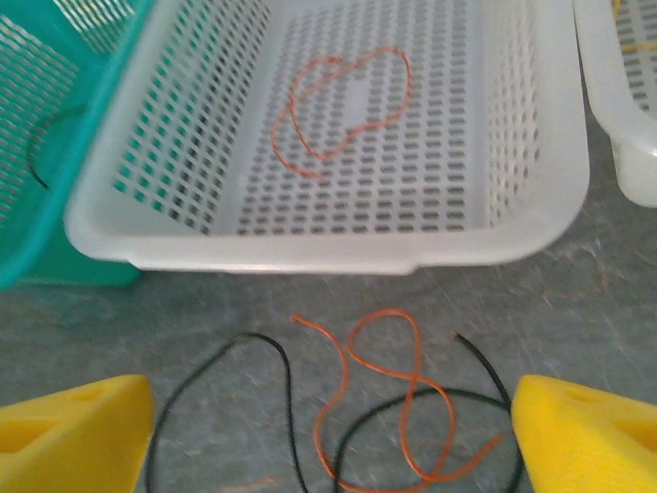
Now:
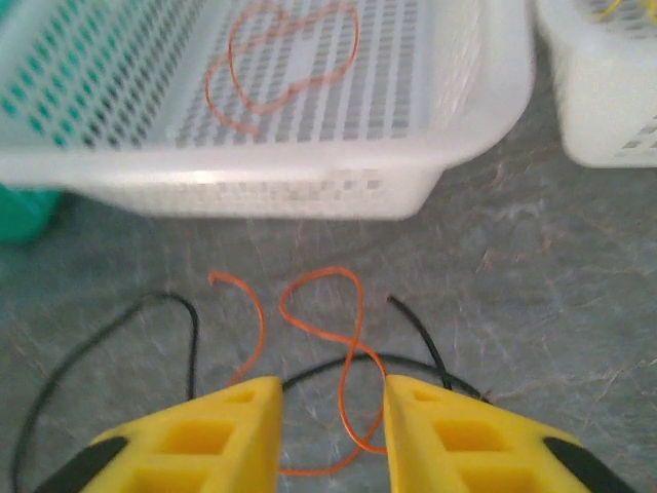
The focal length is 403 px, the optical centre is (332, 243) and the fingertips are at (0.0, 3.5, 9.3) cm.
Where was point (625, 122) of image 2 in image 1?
out of view
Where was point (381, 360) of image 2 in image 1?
[449, 395]
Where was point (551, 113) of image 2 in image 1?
[605, 149]
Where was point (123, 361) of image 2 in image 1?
[223, 391]
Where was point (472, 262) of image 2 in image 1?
[533, 301]
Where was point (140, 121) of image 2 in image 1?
[216, 174]
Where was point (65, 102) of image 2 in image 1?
[158, 170]
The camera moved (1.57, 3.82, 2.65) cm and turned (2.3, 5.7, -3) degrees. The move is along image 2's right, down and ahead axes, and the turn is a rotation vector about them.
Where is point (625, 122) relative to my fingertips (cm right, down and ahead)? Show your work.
Same point in image 1: out of view, so can't triangulate
Depth ~ 16.6 cm
Right of the camera = (x - centre x) * depth / focal length = (625 - 332) * 16.6 / 403 = 12.1 cm
Down from the camera = (y - centre y) * depth / focal length = (122 - 243) * 16.6 / 403 = -5.0 cm
Offset = (right, down, depth) - fingertips = (12.1, -5.0, 16.6) - (0.0, 3.5, 9.3) = (12.1, -8.5, 7.3) cm
If I closed now, would that point be between the fingertips? no
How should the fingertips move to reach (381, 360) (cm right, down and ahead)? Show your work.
Same point in image 1: (449, 395)
Lens distortion: small
With the camera's turn undone = (449, 395) rotated by (-2.3, -5.7, 3) degrees = (400, 415)
Disparity in y = 415 - 360 = 55 px
Pixels from centre = 415 - 243 = 172 px
Depth = (focal length * move down - pixels from centre * move ahead) / disparity = (403 * 3.82 - 172 * 2.65) / 55 = (1539.46 - 455.8) / 55 = 1083.66 / 55 = 19.7 cm
Right of the camera = (x - centre x) * depth / focal length = (381 - 332) * 19.7 / 403 = 2.4 cm
Down from the camera = (y - centre y) * depth / focal length = (360 - 243) * 19.7 / 403 = 5.7 cm
Offset = (right, down, depth) - fingertips = (2.4, 5.7, 19.7) - (0.0, 3.5, 9.3) = (2.4, 2.2, 10.4) cm
If I closed now, would that point be between the fingertips? no
